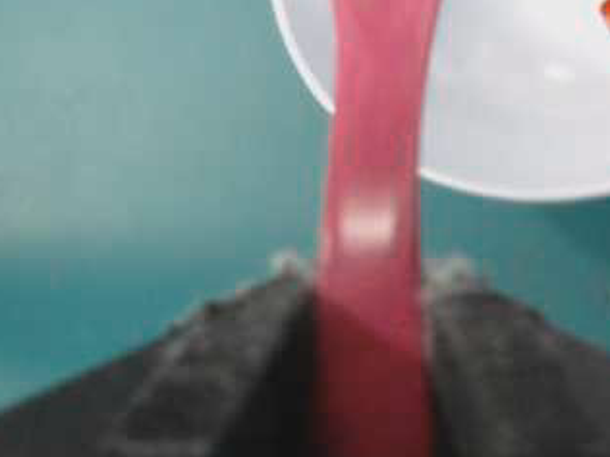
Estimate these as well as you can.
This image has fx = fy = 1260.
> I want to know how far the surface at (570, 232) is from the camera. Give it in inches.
approximately 13.7 in
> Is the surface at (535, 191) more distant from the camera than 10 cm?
yes
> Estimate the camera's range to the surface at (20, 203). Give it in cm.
approximately 41.8 cm
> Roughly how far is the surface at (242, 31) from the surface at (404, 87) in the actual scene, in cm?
approximately 25.2 cm
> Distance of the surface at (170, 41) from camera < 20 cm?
no
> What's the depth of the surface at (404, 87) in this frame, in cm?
approximately 16.0 cm
